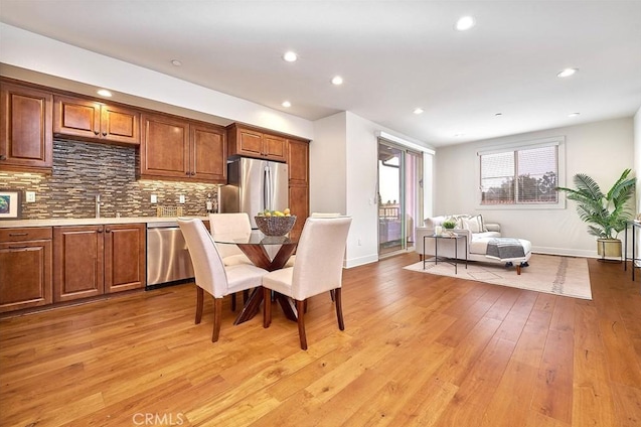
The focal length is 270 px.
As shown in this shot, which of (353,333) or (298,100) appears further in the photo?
(298,100)

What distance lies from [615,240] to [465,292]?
3739mm

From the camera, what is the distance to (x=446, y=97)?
3841 millimetres

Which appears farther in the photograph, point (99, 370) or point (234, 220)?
point (234, 220)

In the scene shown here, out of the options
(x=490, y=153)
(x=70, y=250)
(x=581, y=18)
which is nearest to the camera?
(x=581, y=18)

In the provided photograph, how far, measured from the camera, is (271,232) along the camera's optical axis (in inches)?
102

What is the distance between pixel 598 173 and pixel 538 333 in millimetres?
4916

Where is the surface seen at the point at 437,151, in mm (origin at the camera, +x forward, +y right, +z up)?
(7118, 3113, 1652)

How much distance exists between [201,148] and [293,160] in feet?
4.88

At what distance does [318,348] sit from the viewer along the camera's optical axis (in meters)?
1.88

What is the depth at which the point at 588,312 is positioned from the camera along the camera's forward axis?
245 cm

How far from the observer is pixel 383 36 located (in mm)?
2422

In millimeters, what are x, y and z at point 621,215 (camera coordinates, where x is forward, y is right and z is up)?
(4735, 5343, -25)

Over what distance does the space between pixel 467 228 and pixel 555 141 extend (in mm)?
2593

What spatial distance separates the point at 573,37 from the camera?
244cm

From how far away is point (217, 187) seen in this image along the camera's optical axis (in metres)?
4.32

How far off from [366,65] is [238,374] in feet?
10.1

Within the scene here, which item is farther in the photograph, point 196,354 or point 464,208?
point 464,208

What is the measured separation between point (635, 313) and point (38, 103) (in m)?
6.01

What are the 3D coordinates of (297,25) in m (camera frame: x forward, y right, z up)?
(2.27, -0.20, 1.59)

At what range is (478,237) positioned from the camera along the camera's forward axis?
482 cm

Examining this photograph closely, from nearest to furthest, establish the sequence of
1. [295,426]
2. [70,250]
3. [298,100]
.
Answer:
[295,426]
[70,250]
[298,100]

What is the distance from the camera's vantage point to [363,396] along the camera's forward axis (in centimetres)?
141
